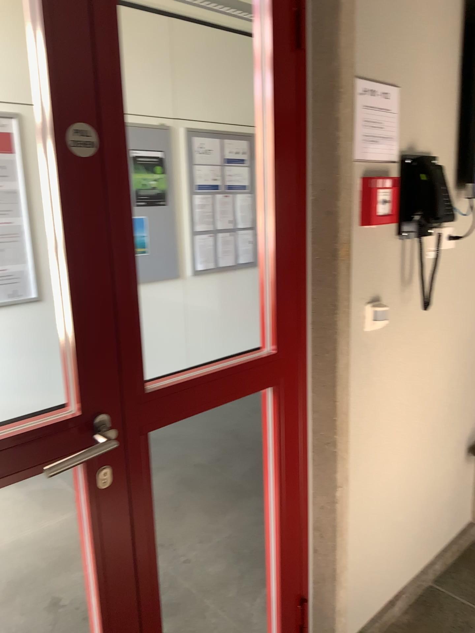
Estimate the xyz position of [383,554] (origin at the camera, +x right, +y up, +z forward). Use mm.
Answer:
(519, -857, 1896)

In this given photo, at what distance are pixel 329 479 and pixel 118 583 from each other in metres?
0.67

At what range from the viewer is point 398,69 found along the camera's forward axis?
155 cm

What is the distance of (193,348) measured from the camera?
4.73 meters

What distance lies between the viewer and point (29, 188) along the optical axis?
11.4ft

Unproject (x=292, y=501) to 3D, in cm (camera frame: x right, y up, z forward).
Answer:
(16, -55, 155)

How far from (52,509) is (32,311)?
57.8 inches

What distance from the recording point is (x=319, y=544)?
5.26 feet

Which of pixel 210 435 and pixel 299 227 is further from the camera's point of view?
pixel 210 435

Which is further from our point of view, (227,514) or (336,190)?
(227,514)

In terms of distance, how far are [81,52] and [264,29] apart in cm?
51

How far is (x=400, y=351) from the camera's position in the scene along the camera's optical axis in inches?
70.5

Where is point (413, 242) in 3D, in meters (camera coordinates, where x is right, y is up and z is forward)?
(0.57, 0.24, 1.74)

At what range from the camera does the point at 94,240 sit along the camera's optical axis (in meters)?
1.00

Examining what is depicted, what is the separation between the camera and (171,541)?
2.38 meters

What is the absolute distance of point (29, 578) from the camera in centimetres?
218

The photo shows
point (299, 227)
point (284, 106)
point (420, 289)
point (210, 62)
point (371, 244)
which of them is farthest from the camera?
point (210, 62)

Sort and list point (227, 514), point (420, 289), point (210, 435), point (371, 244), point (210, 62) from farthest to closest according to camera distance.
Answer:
1. point (210, 62)
2. point (210, 435)
3. point (227, 514)
4. point (420, 289)
5. point (371, 244)

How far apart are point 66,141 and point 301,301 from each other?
762 millimetres

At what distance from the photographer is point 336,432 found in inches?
60.2

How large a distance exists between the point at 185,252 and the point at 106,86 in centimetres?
352

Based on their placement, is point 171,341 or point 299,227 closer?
point 299,227

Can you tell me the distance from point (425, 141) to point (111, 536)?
4.84 feet
